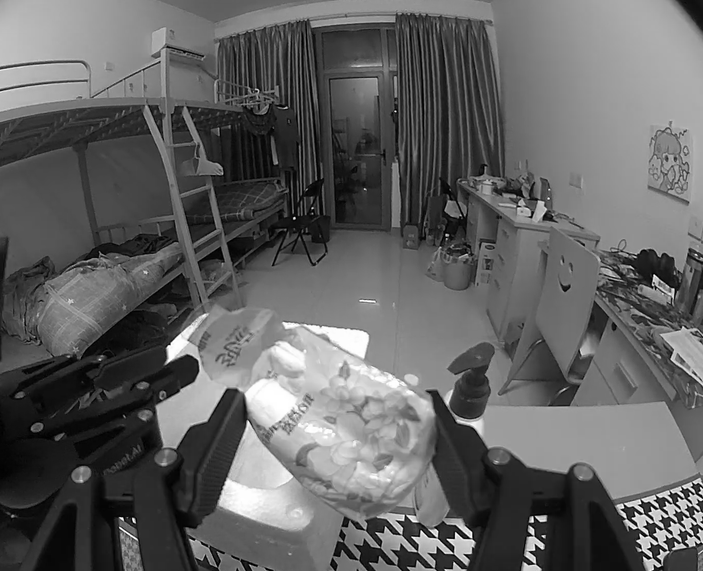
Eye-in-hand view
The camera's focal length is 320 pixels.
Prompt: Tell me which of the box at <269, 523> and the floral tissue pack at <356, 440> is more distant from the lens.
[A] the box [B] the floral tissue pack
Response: [A] the box

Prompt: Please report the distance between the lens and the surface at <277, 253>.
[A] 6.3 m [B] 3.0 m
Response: [B] 3.0 m

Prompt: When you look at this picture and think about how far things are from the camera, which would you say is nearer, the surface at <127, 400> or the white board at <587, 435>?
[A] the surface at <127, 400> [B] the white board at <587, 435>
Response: [A] the surface at <127, 400>

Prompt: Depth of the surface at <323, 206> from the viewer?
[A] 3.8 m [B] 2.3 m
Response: [A] 3.8 m

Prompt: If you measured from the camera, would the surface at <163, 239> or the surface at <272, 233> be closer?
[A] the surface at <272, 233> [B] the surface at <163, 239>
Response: [B] the surface at <163, 239>

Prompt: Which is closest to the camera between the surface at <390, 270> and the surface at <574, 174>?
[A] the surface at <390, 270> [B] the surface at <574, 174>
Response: [B] the surface at <574, 174>

